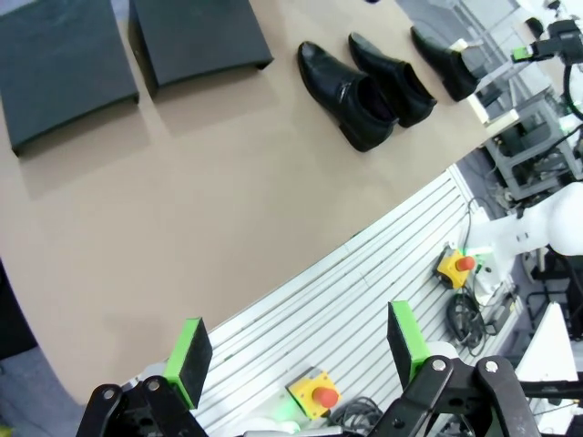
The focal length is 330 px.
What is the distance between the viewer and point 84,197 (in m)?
0.423

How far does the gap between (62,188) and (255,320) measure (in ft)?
1.371

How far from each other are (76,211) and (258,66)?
1.350 feet

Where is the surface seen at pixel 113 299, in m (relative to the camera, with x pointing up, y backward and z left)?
(-0.105, -0.409, 0.250)

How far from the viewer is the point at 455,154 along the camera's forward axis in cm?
78.3

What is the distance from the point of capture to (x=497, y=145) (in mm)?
2405

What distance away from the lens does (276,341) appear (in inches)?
24.59

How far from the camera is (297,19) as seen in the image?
67.7cm

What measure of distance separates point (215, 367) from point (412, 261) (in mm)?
536

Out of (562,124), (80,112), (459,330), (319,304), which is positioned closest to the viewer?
(80,112)

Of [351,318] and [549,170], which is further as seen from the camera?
[549,170]

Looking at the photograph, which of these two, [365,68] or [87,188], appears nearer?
[87,188]

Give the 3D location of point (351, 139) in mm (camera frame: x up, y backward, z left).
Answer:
(164, -626, -114)

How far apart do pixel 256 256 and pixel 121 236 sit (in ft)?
0.678

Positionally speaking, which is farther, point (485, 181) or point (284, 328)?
point (485, 181)

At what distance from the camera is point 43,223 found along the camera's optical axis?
0.387m

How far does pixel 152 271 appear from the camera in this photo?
1.446 feet

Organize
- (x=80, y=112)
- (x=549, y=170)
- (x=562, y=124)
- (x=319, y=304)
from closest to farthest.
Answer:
(x=80, y=112) < (x=319, y=304) < (x=562, y=124) < (x=549, y=170)

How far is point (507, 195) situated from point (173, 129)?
9.244ft

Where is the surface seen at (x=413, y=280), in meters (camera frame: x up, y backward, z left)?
(-0.143, -0.794, -0.304)

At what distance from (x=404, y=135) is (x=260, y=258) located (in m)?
0.446

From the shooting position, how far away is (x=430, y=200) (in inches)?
34.96

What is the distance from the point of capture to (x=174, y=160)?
49.2 centimetres
